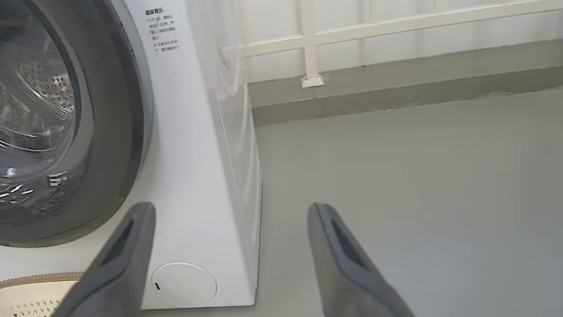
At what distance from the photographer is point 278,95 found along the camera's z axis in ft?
4.194

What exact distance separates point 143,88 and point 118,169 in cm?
10.5

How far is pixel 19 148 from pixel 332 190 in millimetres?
653

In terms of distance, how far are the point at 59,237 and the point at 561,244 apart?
792 millimetres

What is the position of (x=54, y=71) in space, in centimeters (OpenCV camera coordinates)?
(-27.4, -10.5, 43.1)

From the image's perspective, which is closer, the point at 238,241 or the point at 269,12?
the point at 238,241

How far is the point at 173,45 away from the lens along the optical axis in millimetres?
409

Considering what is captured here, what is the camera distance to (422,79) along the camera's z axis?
4.191 feet

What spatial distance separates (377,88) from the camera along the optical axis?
126.9 cm

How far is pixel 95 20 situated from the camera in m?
0.351

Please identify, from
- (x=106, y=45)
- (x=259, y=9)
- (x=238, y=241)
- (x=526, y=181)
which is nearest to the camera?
(x=106, y=45)

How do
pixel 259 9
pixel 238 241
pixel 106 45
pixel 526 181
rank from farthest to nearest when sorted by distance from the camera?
pixel 259 9, pixel 526 181, pixel 238 241, pixel 106 45

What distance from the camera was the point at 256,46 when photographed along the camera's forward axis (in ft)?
4.028

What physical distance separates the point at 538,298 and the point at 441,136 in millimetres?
554

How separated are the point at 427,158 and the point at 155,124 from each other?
0.747 meters

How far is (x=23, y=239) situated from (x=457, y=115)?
1.136 meters

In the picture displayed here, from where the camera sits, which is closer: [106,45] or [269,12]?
[106,45]

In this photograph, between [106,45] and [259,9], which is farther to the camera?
[259,9]

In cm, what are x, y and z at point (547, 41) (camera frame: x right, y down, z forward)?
(87.9, -39.1, 140.6)

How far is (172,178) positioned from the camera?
1.625 ft

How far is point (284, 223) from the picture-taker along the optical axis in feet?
2.758

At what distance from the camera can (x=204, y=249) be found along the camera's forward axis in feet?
1.833

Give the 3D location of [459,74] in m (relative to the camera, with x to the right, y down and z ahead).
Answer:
(0.542, -0.260, 1.281)
